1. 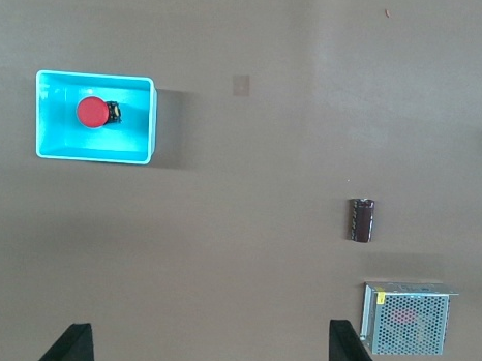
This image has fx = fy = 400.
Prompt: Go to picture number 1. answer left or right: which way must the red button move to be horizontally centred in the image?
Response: Right.

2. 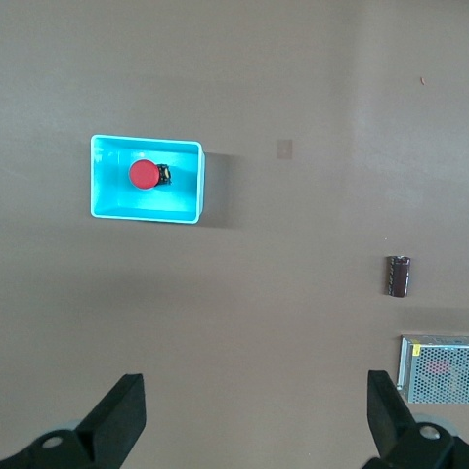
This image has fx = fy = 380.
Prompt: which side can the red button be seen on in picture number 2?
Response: Left.

